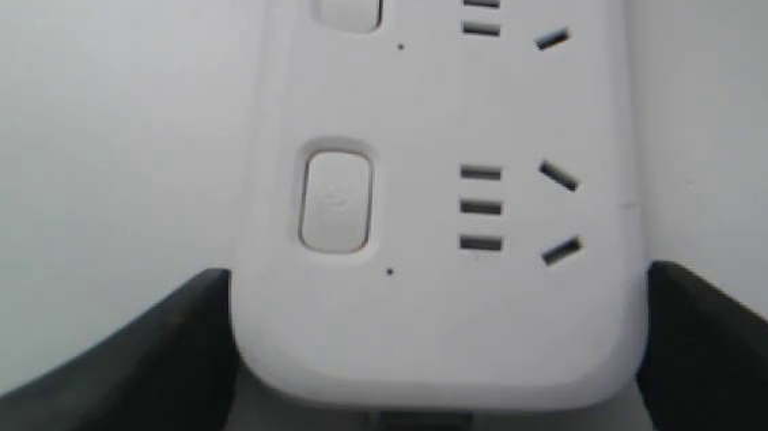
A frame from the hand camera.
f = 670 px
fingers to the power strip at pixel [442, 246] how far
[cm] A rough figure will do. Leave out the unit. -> 2
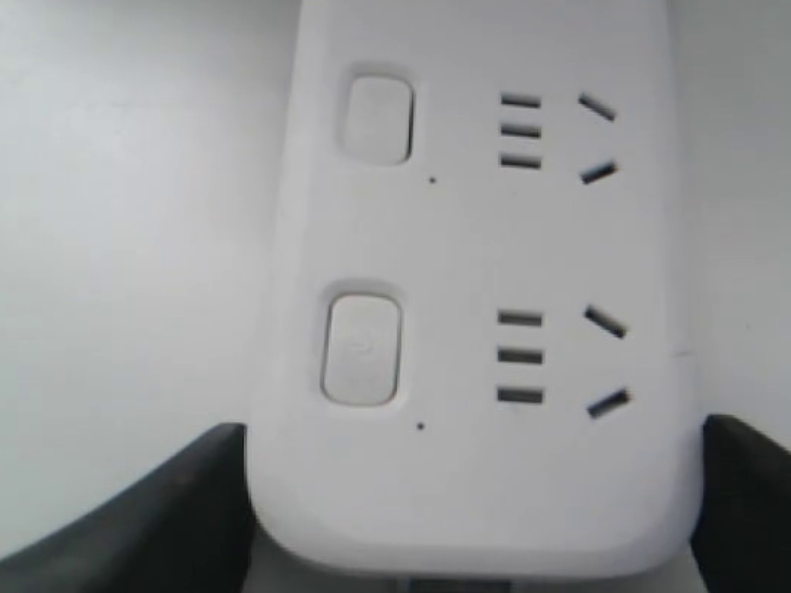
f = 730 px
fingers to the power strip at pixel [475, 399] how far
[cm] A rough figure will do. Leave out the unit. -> 2
